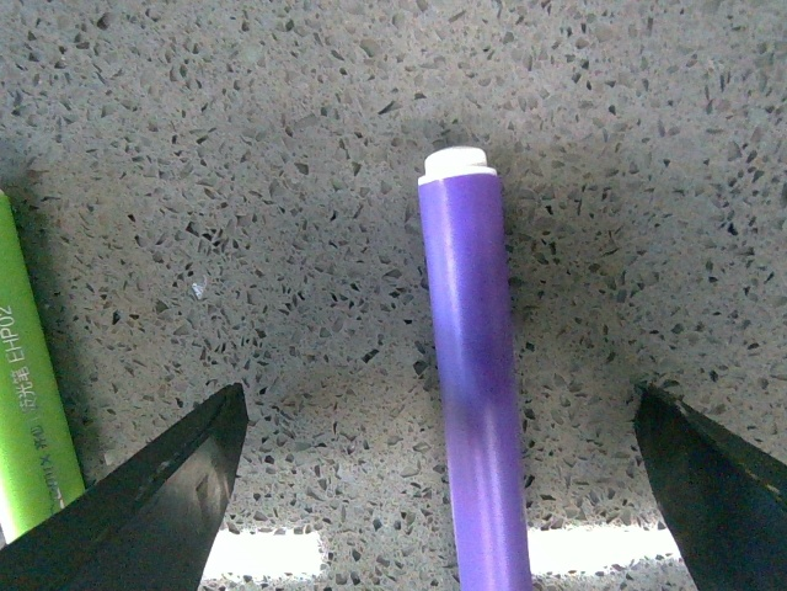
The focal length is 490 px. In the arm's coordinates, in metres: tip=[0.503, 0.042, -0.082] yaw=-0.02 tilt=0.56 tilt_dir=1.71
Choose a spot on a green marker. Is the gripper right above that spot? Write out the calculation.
Green marker: pixel (39, 467)
Spot straight below the gripper: (436, 405)
Offset right in the image ≈ -0.083 m
Offset up in the image ≈ -0.016 m
Image right, in the arm's axes = (cos(yaw), sin(yaw)) = (cos(-0.02), sin(-0.02)) = (1.000, -0.020)
Image up, in the arm's axes = (-sin(yaw), cos(yaw)) = (0.020, 1.000)
Move = offset right × image right + offset up × image up = -0.083 × (1.000, -0.020) + (-0.016) × (0.020, 1.000) = (-0.083, -0.014) m
Target = tip + move = (0.503, 0.042) + (-0.083, -0.014) = (0.420, 0.028) m
Distance to move = √((-0.083)² + (-0.014)²) = 0.084 m
Lined up (within 0.02 m)? 0.084 ≥ 0.02, so no
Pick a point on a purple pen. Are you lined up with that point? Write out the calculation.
Purple pen: pixel (460, 193)
Spot straight below the gripper: (436, 405)
Offset right in the image ≈ 0.003 m
Offset up in the image ≈ 0.040 m
Image right, in the arm's axes = (cos(yaw), sin(yaw)) = (cos(-0.02), sin(-0.02)) = (1.000, -0.020)
Image up, in the arm's axes = (-sin(yaw), cos(yaw)) = (0.020, 1.000)
Move = offset right × image right + offset up × image up = 0.003 × (1.000, -0.020) + 0.040 × (0.020, 1.000) = (0.004, 0.040) m
Target = tip + move = (0.503, 0.042) + (0.004, 0.040) = (0.507, 0.082) m
Distance to move = √(0.004² + 0.040²) = 0.040 m
Lined up (within 0.02 m)? 0.040 ≥ 0.02, so no
